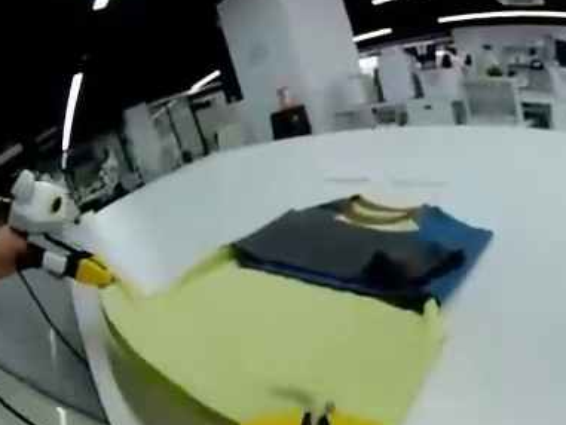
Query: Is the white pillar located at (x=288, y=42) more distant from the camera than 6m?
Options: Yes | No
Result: No
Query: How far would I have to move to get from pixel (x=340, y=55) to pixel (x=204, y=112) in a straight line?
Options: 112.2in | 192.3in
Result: 112.2in
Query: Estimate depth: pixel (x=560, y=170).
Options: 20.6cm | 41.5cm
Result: 41.5cm
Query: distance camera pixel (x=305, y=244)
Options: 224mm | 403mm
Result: 403mm
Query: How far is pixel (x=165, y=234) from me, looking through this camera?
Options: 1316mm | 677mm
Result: 677mm
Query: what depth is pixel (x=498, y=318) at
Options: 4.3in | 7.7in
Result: 7.7in
